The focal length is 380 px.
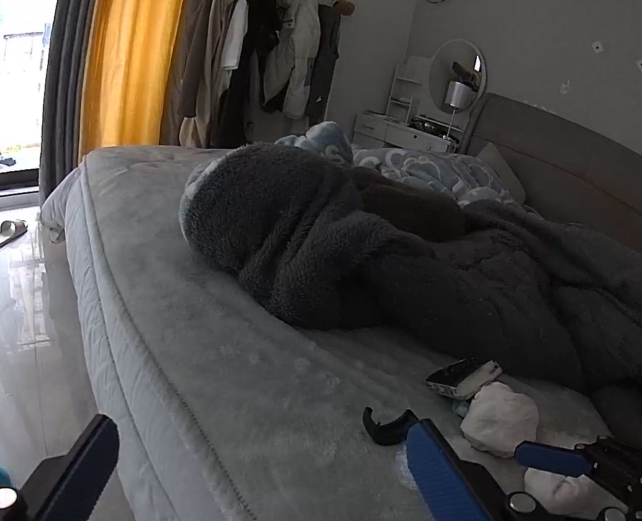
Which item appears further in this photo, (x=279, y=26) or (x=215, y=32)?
(x=279, y=26)

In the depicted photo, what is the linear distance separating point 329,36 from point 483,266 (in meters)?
1.808

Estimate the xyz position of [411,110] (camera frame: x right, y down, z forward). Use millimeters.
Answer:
(650, -1047, 2459)

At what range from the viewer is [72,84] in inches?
51.82

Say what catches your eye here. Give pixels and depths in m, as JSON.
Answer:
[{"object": "slipper", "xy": [7, 232], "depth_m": 1.222}, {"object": "tissue wad", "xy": [500, 417], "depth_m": 0.281}]

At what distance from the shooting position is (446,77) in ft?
7.613

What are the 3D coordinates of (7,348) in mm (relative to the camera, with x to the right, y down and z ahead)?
(-813, 204, 729)

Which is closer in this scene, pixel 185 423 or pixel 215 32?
pixel 185 423

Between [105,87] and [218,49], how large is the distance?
545mm

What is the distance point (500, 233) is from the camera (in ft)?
1.928

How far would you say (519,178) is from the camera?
1799 millimetres

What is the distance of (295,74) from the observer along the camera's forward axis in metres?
1.880

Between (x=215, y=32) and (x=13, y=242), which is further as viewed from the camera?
(x=215, y=32)

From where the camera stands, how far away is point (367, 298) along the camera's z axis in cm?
41.8

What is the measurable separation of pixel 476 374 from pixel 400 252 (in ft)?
0.470

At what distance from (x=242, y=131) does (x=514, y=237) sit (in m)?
1.539

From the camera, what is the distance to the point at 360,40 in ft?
7.409

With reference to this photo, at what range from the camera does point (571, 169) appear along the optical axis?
5.291ft
